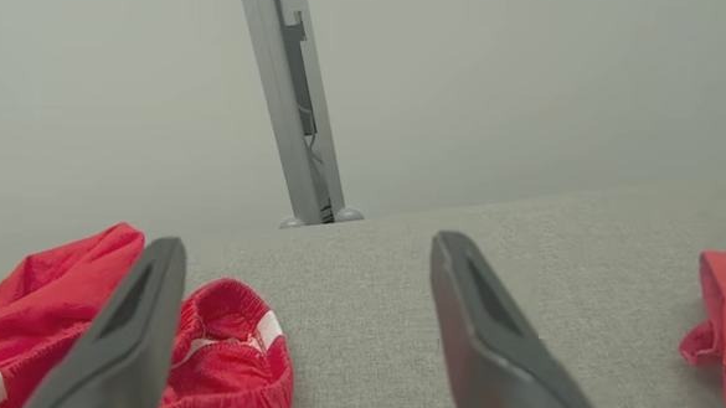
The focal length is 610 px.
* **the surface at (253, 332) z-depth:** 334 millimeters.
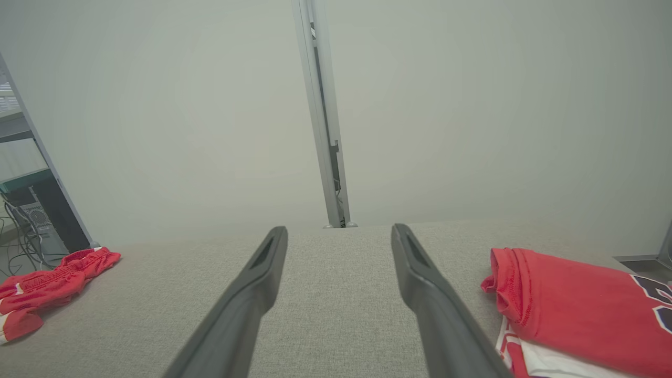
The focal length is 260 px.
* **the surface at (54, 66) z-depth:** 736 millimeters.
